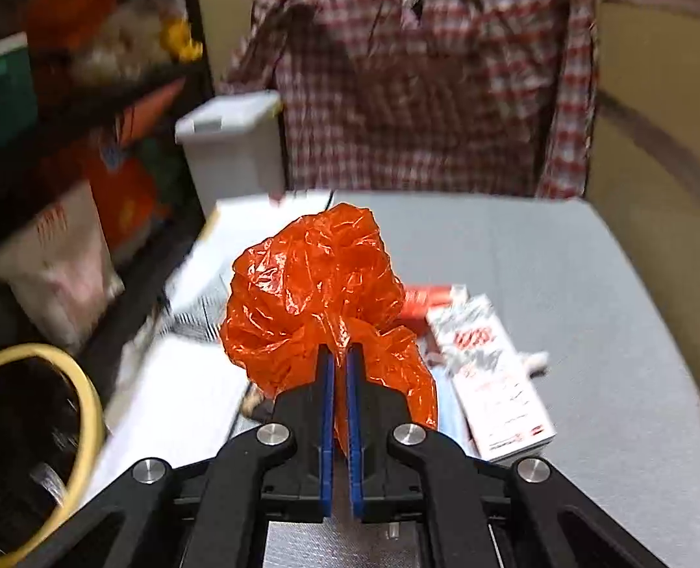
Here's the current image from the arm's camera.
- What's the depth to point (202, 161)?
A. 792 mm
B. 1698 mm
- A
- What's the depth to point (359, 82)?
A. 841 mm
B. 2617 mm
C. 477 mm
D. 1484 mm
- A
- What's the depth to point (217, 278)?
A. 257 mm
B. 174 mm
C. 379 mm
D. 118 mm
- C
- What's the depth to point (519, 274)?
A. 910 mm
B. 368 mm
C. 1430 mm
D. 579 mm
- B
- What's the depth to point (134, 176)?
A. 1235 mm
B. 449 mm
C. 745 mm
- C
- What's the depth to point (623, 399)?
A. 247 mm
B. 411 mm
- A
